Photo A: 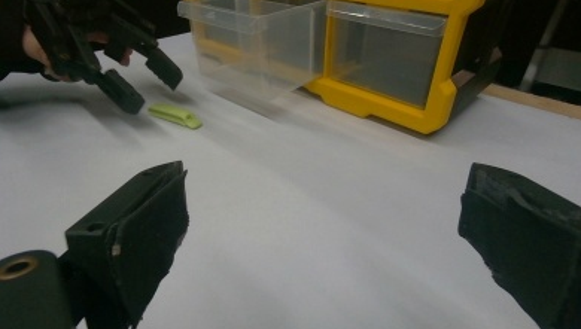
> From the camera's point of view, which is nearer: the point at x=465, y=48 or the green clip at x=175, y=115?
Pretty sure it's the point at x=465, y=48.
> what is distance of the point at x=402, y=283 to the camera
18.1 cm or so.
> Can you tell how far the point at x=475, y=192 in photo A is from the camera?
Depth: 8.8 cm.
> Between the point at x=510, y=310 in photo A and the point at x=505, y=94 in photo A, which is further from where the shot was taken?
The point at x=505, y=94 in photo A, by depth.
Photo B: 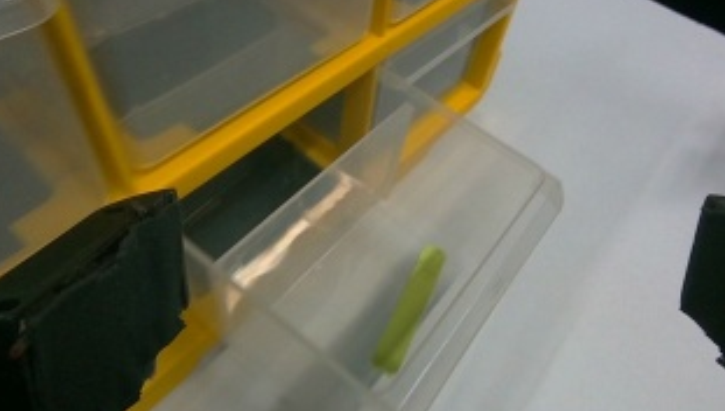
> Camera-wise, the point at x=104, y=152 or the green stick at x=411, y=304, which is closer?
The point at x=104, y=152 is in front.
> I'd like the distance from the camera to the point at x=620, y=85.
Around 41.1 cm.
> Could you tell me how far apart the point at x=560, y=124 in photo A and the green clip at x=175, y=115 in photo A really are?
Approximately 39.1 cm.
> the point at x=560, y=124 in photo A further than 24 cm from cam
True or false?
true
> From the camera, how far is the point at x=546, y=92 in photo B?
I'd estimate 39.3 cm.
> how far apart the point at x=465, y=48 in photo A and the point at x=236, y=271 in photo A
About 25.7 cm, straight-line.
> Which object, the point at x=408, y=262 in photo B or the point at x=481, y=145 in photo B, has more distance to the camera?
the point at x=408, y=262 in photo B
